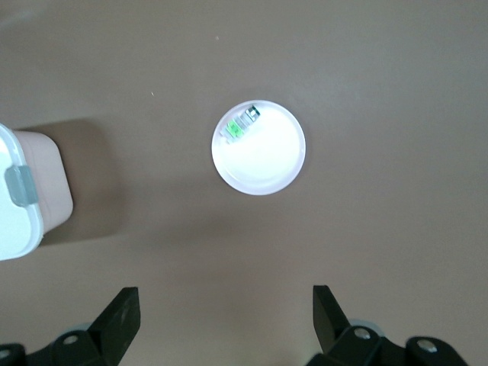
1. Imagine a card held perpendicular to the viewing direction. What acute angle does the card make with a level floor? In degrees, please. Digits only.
10
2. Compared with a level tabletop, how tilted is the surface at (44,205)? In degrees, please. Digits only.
75
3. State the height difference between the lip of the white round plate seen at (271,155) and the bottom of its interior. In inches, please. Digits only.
0.6
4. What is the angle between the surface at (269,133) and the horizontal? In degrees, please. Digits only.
1
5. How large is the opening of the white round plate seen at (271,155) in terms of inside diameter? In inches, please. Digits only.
6.9
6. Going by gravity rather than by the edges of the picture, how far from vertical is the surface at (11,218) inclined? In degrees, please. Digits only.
88
